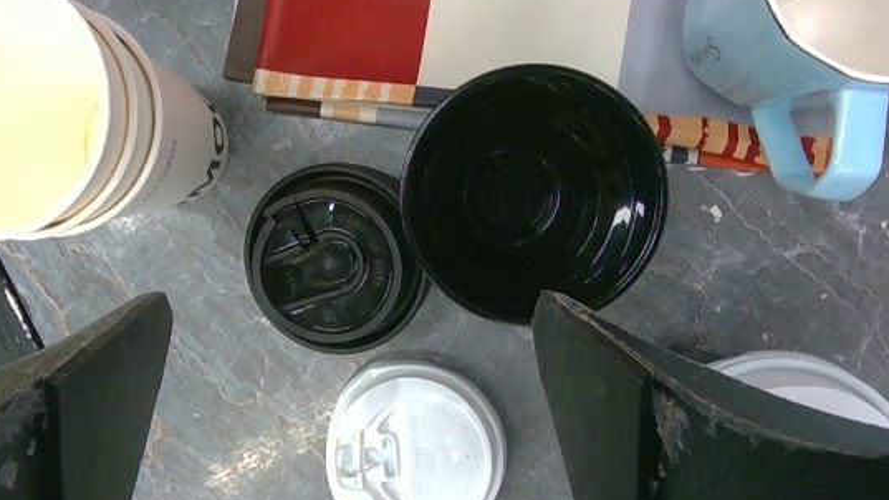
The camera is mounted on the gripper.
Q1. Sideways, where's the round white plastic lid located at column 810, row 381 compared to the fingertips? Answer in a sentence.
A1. Measured left/right from the fingertips, the round white plastic lid located at column 810, row 381 sits 15.4 cm to the right.

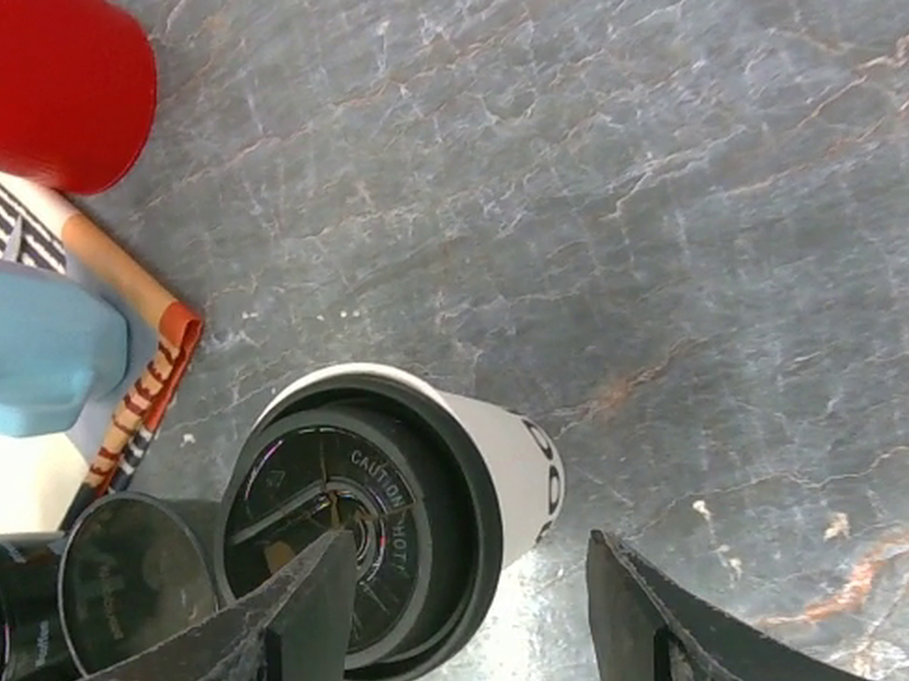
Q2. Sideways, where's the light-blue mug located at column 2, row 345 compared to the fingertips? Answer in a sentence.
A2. Measured left/right from the fingertips, the light-blue mug located at column 2, row 345 sits 21.3 cm to the left.

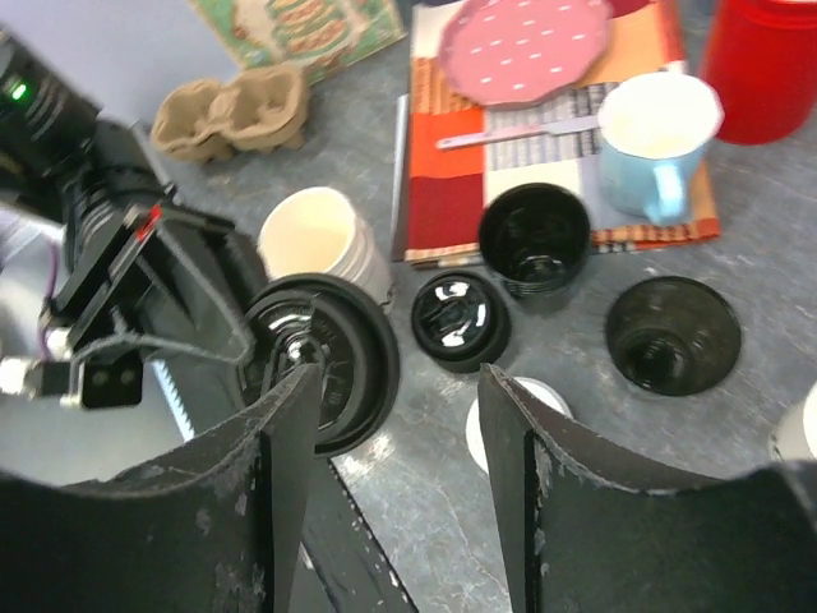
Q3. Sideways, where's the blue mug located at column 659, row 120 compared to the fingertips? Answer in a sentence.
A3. Measured left/right from the fingertips, the blue mug located at column 659, row 120 sits 20.1 cm to the right.

